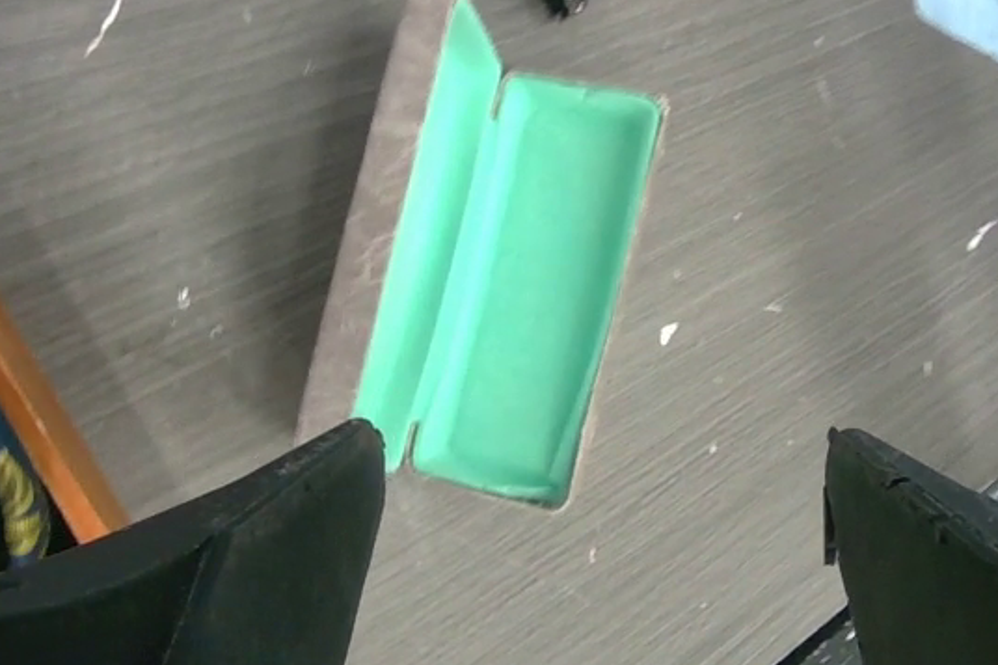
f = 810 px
<question>Determine the left-right offset of the white scratch located at [114, 12] from the fingertips. Give it in cm. No need to be exact. Answer in a sentence.</question>
<answer>To be in line with the white scratch located at [114, 12], the fingertips should slide 16cm to the left.</answer>
<question>Going 20cm along the direction the fingers point: short of the white scratch located at [114, 12] still?</question>
<answer>No.</answer>
